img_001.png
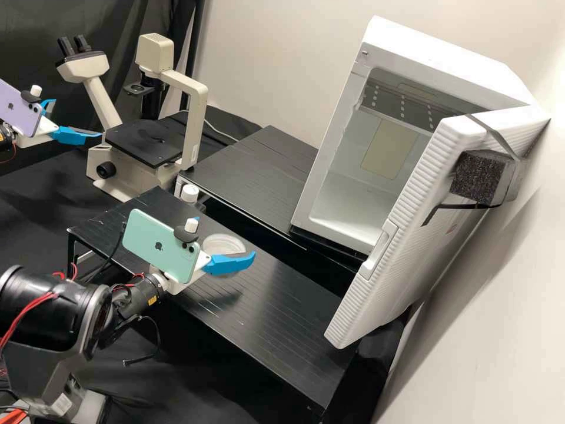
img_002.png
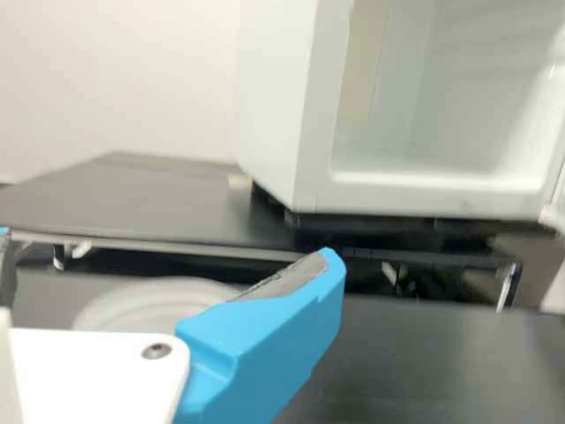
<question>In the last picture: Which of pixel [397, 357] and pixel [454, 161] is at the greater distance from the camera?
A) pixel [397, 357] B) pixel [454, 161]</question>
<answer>B)</answer>
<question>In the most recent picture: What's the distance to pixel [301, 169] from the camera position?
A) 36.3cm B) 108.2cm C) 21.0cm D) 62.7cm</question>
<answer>A)</answer>
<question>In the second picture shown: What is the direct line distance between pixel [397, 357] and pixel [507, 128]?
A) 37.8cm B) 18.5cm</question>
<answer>A)</answer>
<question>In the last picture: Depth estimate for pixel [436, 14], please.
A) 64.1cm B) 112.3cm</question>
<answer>A)</answer>
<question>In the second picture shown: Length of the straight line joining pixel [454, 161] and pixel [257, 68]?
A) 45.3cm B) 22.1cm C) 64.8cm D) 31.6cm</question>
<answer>D)</answer>
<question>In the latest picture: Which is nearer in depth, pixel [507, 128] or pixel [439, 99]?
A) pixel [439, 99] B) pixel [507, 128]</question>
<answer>B)</answer>
